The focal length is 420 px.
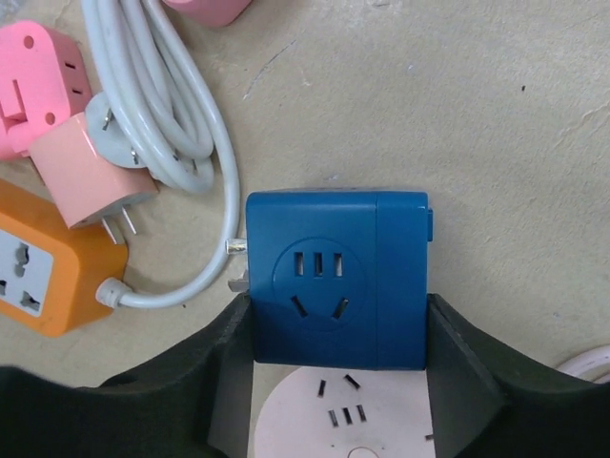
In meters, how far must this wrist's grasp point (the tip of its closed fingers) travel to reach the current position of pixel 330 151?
0.08

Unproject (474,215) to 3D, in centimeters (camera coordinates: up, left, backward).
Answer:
(0.6, -7.4, -17.5)

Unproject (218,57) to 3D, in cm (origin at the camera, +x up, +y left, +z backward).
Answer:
(8.0, 4.0, -20.0)

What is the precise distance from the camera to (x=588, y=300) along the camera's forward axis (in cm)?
16.6

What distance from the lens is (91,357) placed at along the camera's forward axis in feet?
0.80

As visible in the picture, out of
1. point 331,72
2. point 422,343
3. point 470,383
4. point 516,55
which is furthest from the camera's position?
point 331,72

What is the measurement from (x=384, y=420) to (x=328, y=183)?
0.348ft

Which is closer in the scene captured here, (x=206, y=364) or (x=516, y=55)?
(x=206, y=364)

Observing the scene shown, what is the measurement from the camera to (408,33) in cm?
17.4

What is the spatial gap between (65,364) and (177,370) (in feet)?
0.68

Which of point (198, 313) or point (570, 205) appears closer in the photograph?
point (570, 205)

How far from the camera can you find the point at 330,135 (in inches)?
7.45

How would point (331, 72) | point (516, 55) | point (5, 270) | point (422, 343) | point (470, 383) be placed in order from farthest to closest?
point (5, 270)
point (331, 72)
point (516, 55)
point (422, 343)
point (470, 383)

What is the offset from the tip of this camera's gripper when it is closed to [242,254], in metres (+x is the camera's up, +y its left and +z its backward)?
(0.016, 0.044, -0.061)

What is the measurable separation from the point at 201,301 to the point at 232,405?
123 millimetres

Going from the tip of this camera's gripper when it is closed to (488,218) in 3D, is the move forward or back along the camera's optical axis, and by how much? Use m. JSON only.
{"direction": "forward", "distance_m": 0.027}

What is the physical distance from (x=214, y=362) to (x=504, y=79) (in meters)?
0.16

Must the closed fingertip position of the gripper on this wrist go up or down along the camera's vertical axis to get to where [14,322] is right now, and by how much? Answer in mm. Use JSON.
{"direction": "down", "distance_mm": 26}

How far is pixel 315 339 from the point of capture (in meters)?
0.13

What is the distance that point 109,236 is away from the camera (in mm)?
218

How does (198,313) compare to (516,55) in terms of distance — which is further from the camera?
(198,313)

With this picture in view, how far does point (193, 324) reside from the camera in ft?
0.73

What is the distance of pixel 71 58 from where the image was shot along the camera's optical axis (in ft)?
0.70

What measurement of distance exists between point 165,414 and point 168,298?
0.15m

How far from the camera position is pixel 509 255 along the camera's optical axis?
0.567ft

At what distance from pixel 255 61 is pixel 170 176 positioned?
68 millimetres

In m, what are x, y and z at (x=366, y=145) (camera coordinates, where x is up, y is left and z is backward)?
(0.037, -0.028, -0.185)
